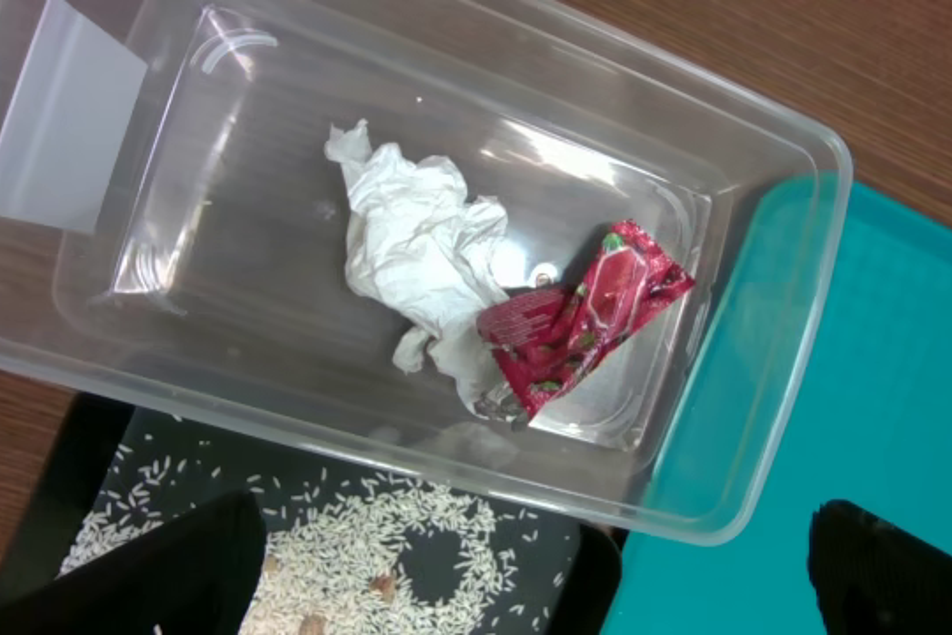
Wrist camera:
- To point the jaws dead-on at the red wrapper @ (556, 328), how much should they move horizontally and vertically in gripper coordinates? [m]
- 0.008m right; 0.059m down
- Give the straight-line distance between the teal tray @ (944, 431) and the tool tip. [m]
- 0.401m
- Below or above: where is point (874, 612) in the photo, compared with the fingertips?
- below
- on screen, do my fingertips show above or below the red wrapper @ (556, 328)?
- below
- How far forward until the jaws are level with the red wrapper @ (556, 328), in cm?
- 18.6cm
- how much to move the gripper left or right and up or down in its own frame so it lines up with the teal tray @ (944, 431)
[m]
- 0.274m right; 0.165m down
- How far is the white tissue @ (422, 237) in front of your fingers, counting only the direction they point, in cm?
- 18.0cm
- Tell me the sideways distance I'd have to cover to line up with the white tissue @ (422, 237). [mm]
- 54mm left
